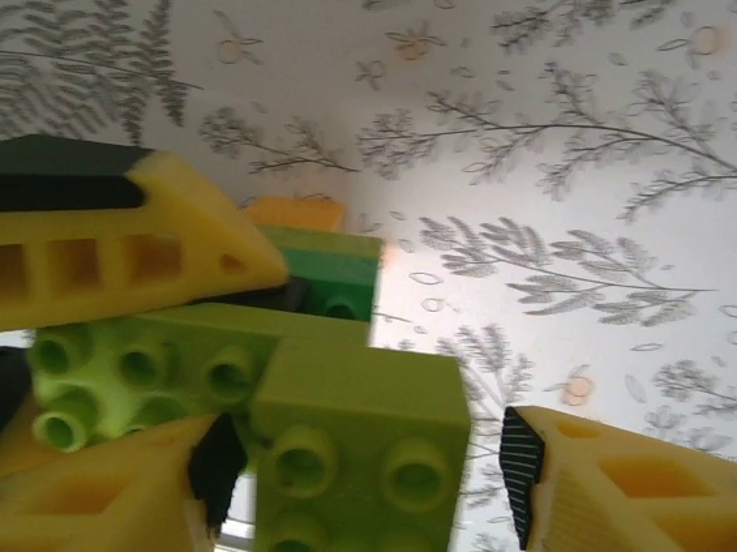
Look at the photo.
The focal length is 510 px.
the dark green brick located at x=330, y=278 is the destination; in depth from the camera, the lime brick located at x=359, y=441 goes farther
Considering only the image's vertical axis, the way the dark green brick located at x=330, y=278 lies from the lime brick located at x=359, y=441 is up.
